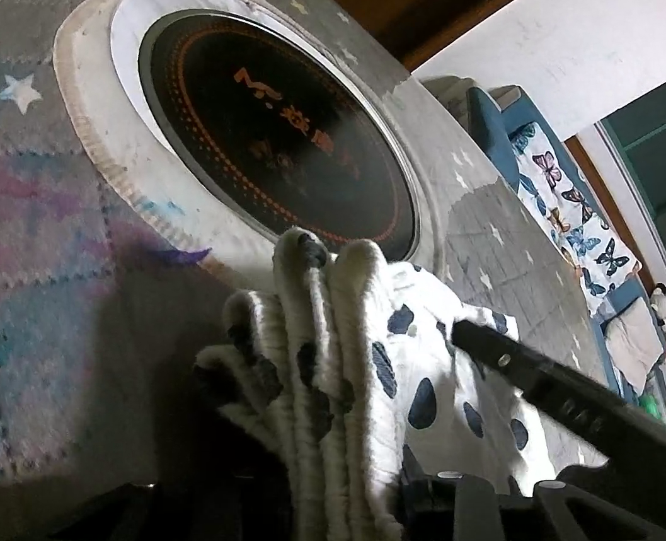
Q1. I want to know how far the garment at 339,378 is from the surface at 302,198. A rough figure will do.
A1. 17 cm.

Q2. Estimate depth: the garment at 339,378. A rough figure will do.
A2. 12 cm.

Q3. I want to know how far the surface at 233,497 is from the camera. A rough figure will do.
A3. 8 cm.

